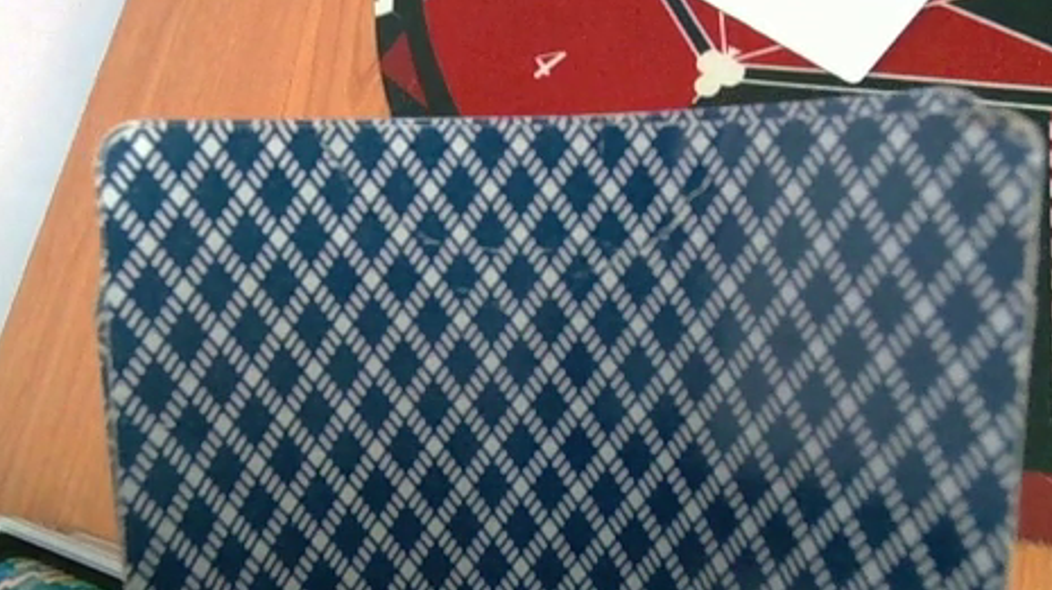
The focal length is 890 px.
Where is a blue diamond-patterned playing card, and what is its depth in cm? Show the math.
Location: (571, 453)
Edges: (116, 446), (1019, 446)
Size in the image = 1019 - 116 = 903 px
True size ≈ 5.6 cm
Distance from the camera = focal length * true size / size in the image = 890 * 5.6 / 903 = 5.5 cm
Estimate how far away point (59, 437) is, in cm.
38.7
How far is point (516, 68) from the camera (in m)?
0.312
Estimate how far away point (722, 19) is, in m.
0.273
